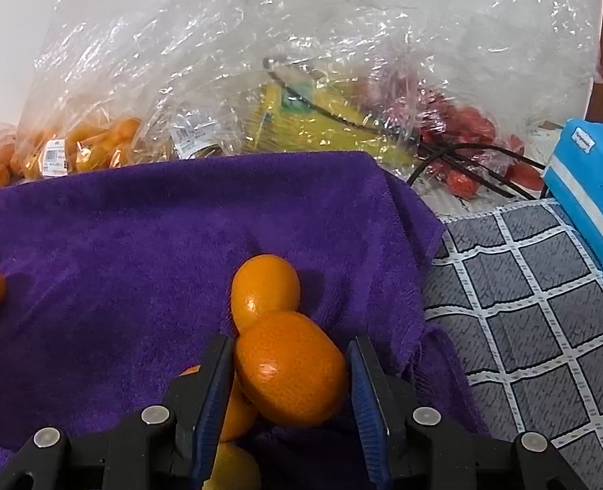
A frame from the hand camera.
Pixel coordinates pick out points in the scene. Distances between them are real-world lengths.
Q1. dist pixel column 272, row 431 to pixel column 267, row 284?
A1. 0.062 meters

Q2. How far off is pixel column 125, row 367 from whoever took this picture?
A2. 0.157 meters

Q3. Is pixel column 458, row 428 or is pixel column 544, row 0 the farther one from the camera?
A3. pixel column 544, row 0

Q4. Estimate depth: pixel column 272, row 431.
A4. 0.129 meters

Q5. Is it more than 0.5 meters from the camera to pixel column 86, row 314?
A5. no

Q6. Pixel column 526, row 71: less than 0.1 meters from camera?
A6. no

